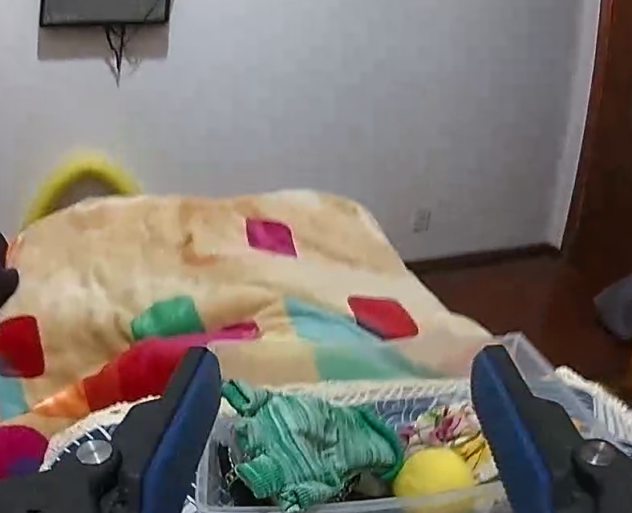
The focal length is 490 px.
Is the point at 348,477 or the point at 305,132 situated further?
the point at 305,132

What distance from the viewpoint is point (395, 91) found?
171.1cm

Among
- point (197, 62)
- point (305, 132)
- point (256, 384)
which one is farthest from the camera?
point (305, 132)

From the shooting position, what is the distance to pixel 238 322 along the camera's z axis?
0.609 metres

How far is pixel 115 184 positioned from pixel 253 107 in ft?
1.676

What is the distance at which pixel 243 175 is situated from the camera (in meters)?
1.627

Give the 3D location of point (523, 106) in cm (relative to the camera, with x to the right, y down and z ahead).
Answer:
(91.1, -66.0, 196.8)

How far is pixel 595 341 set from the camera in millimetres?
1658

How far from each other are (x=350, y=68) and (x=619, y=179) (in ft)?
4.374

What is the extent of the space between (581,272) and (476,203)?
698 millimetres

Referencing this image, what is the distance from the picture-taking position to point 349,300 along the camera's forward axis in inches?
28.01

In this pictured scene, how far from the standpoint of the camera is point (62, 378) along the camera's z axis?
568 millimetres

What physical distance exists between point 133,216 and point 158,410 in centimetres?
75.8

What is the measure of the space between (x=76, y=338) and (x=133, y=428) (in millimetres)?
579

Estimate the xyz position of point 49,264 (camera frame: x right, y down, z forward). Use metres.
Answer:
(-0.417, 0.016, 0.692)

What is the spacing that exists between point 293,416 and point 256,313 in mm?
375

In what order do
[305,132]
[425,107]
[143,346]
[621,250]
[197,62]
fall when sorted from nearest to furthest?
[143,346]
[197,62]
[305,132]
[425,107]
[621,250]

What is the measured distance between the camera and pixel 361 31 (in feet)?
5.152

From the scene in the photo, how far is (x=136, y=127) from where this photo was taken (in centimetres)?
142.6

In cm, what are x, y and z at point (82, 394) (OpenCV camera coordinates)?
(-26.6, 15.8, 50.0)

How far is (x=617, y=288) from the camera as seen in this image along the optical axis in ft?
5.390

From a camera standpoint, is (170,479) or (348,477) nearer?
(170,479)

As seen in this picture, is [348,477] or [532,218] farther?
[532,218]
